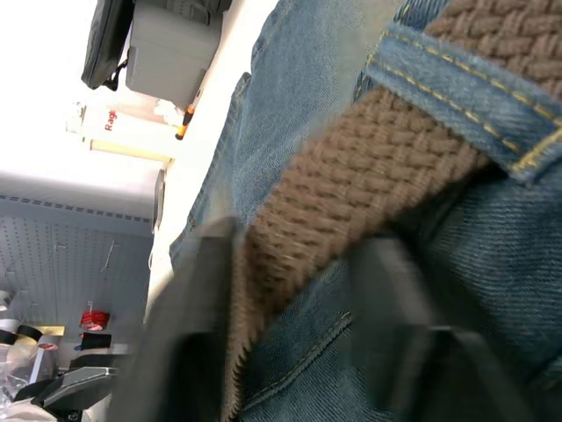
- Can you tell how far point <397, 62> is from the camera? Measure in centimetres.
= 7.6
- From the camera's viewpoint, is point <157, 58> closer in than point <498, 158>? (yes/no)
= no
- I need to know which of the braided strap at <351, 212> and point <109, 120> is farther from the camera.
= point <109, 120>
